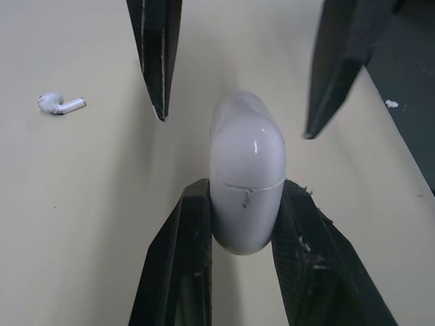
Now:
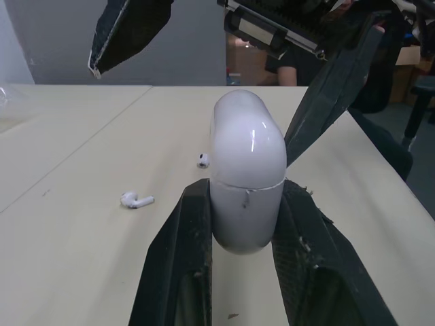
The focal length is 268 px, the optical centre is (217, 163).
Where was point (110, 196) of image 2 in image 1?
[25, 98]
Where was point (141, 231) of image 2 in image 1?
[70, 143]
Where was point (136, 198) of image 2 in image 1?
[60, 102]
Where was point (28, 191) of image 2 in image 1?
out of view
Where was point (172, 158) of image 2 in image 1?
[106, 47]
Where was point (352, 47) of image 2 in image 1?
moved
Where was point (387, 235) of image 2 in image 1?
[346, 144]
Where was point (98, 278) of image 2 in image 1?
[20, 203]
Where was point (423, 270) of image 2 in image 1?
[374, 179]
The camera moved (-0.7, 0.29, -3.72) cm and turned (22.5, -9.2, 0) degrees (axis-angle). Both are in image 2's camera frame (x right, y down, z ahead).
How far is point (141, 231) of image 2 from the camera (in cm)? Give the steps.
Same point in image 1: (70, 143)
Lens distortion: small
With the camera's turn undone = (70, 143) rotated by (-22.5, 9.2, 0) degrees = (117, 249)
Disparity in x = 117 − 141 = -24 px
Pixels from centre = 117 − 217 = -100 px
Depth = (focal length × move right − pixels from centre × move ahead) ÷ disparity = (268 × (-0.7) − (-100) × (-3.72)) ÷ (-24) = (-187.6 − 372) ÷ (-24) = -559.6 ÷ (-24) = 23.3 cm
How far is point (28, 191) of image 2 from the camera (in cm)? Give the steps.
Same point in image 1: out of view, so can't triangulate
Depth by eye ≈ 28.3 cm
